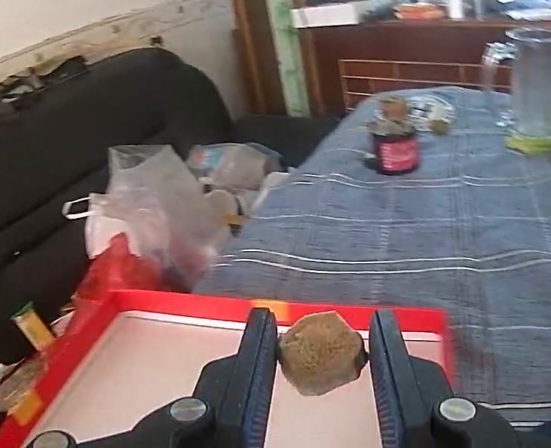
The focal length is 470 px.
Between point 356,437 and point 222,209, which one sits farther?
point 222,209

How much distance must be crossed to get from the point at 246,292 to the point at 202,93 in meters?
1.111

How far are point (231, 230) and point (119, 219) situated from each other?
253 millimetres

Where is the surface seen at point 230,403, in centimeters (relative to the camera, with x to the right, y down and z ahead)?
(-0.9, 3.5, 8.6)

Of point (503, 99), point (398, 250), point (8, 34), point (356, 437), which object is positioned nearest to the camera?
point (356, 437)

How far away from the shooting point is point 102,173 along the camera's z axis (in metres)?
1.121

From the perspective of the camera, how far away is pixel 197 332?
1.160 ft

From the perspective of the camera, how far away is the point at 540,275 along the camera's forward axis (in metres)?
0.336

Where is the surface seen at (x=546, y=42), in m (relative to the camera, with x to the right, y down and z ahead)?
(0.325, -0.220, 0.464)

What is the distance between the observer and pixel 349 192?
20.26 inches

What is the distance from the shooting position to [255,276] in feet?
1.352

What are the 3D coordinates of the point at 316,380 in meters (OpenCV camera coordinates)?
(0.010, 0.040, 0.115)

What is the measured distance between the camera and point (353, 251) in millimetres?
424

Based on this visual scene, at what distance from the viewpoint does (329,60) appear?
1.347 meters

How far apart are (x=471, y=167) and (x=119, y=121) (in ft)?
3.136

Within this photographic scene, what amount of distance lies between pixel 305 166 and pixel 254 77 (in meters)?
1.110

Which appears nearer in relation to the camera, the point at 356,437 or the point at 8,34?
the point at 356,437

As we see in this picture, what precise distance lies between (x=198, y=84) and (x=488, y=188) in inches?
43.30

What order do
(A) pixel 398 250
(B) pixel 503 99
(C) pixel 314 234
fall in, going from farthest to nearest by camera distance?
(B) pixel 503 99, (C) pixel 314 234, (A) pixel 398 250

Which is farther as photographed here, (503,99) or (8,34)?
(8,34)

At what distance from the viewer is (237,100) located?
1766 millimetres

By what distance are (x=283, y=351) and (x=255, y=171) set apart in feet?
3.353

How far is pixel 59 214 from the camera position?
3.338 feet
